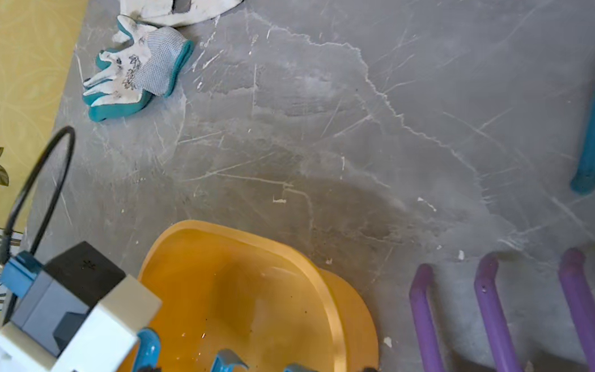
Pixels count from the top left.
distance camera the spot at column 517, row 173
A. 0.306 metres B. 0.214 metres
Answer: B.
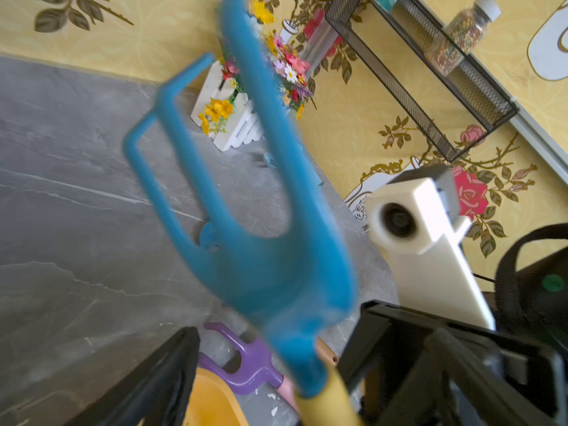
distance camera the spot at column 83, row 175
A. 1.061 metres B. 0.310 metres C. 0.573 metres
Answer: B.
